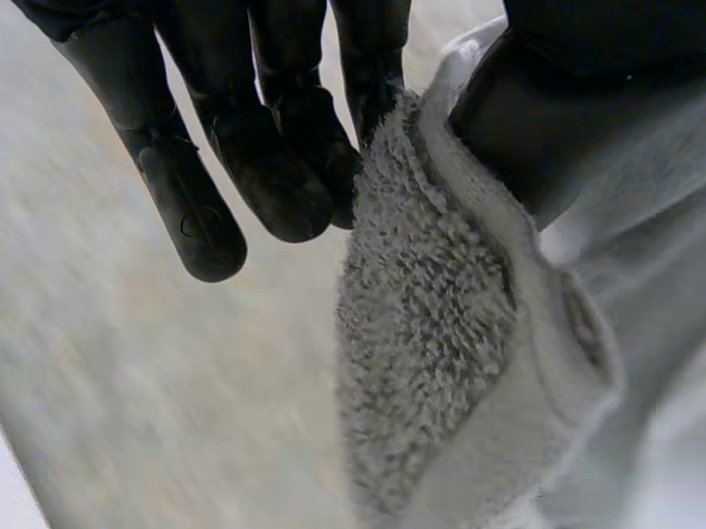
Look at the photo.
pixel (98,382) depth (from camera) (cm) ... 47.3
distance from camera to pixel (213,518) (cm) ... 46.5
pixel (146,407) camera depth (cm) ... 47.4
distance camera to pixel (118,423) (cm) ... 46.9
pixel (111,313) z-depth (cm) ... 48.5
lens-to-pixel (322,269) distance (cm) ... 51.6
